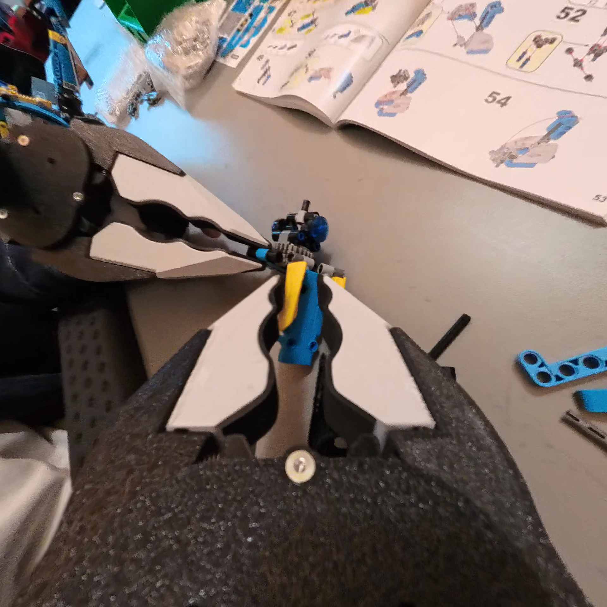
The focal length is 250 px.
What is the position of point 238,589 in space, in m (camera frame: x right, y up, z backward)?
(-0.010, -0.042, -0.038)

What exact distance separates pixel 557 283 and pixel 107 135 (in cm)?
25.2

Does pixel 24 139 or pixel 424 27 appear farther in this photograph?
pixel 424 27

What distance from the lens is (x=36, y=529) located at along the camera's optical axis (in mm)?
243

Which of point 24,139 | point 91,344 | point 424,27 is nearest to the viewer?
point 24,139

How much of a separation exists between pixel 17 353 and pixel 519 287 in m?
0.499

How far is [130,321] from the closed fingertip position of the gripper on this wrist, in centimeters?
22.8

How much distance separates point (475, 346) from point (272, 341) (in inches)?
3.91

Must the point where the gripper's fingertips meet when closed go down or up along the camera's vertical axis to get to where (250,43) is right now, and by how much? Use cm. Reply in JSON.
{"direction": "up", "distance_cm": 30.6}

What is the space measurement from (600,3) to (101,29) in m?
1.209

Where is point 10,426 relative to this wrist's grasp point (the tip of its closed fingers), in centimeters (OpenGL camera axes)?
(-35.0, -16.2, -15.2)

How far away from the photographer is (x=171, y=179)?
153 millimetres

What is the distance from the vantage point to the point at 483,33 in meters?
0.155

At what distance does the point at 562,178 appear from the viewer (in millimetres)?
124

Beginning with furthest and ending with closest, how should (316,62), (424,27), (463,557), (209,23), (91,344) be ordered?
(209,23), (91,344), (316,62), (424,27), (463,557)

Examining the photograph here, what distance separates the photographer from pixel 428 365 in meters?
0.079

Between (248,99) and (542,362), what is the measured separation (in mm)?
347

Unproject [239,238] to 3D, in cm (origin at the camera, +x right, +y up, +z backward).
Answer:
(-3.9, 4.0, -15.6)

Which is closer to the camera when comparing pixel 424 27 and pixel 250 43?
pixel 424 27

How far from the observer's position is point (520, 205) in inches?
5.21

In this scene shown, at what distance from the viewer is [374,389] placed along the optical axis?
7.2 cm

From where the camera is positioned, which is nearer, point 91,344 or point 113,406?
point 113,406

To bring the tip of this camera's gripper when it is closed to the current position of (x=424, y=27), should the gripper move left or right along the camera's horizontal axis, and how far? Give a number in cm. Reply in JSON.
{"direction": "right", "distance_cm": 8.3}

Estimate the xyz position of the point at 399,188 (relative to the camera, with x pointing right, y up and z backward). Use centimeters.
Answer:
(6.3, 7.6, -16.8)

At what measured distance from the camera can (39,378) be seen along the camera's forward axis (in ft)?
1.023

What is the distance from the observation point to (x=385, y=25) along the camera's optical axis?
193 millimetres
